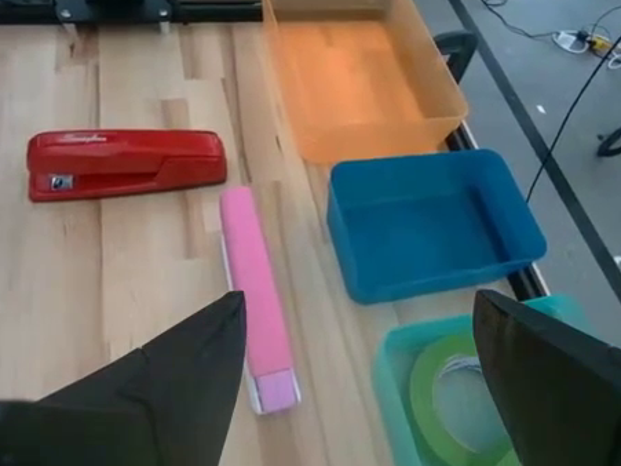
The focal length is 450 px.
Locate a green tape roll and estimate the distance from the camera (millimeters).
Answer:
[464,388], 390 millimeters

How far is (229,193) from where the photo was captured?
0.37m

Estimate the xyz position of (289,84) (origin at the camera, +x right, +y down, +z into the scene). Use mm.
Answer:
(-23, -166, 500)

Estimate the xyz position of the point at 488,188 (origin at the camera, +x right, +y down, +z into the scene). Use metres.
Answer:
(0.189, -0.048, 0.468)

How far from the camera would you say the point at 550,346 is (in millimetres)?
74

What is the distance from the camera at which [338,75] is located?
1.865 ft

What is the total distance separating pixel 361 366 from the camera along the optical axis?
1.290 ft

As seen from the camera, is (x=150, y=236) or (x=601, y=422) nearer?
(x=601, y=422)

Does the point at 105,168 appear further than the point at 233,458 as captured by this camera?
Yes

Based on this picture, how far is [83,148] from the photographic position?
39.3 centimetres

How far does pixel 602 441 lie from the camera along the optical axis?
63 mm

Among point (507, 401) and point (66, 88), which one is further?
point (66, 88)

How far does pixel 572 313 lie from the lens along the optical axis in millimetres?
376

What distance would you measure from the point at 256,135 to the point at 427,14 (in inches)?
77.62

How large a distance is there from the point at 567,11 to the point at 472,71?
0.86 meters

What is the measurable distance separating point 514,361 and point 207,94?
1.639 feet

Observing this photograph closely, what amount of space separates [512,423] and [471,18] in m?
2.45

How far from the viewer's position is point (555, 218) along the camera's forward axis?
1585 mm
